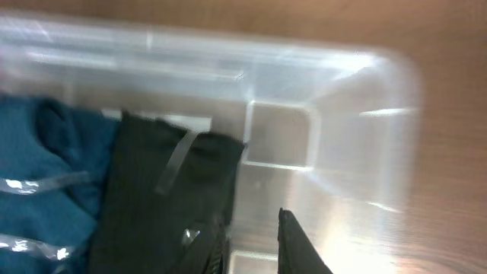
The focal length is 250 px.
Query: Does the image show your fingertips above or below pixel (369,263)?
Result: above
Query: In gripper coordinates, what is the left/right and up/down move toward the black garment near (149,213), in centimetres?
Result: left 8.1 centimetres, down 8.0 centimetres
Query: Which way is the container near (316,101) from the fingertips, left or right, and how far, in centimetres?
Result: right 8.2 centimetres
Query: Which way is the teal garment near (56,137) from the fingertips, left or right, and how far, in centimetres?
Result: left 14.6 centimetres
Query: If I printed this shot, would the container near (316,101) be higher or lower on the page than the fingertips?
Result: higher
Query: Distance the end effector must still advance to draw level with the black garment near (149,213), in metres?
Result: 0.096 metres
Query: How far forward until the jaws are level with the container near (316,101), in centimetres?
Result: 19.2 centimetres
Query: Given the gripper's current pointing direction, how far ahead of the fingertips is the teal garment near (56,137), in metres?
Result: 0.102 metres
